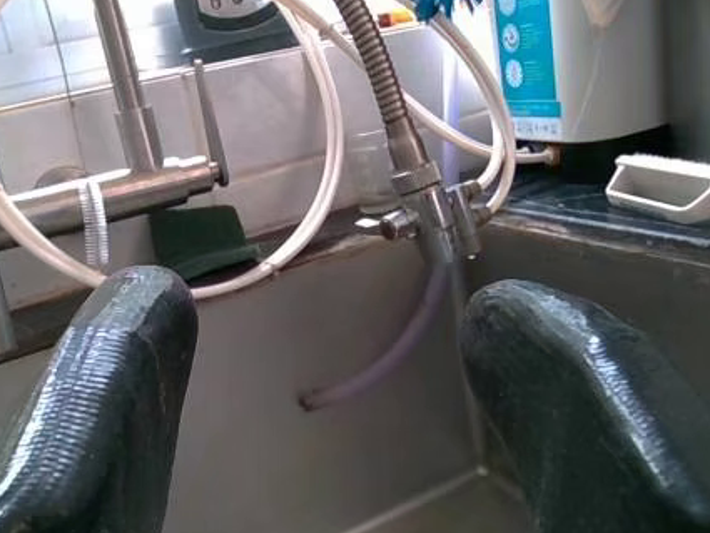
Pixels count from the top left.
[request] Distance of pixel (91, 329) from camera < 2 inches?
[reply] No.
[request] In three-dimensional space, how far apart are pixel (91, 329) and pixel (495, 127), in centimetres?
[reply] 35.4 centimetres.
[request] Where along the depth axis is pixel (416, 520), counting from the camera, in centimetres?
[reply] 51.5 centimetres.
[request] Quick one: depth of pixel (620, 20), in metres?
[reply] 0.422 metres.
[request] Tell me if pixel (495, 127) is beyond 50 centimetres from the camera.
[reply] No.
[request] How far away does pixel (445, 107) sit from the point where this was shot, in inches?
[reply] 19.5 inches.
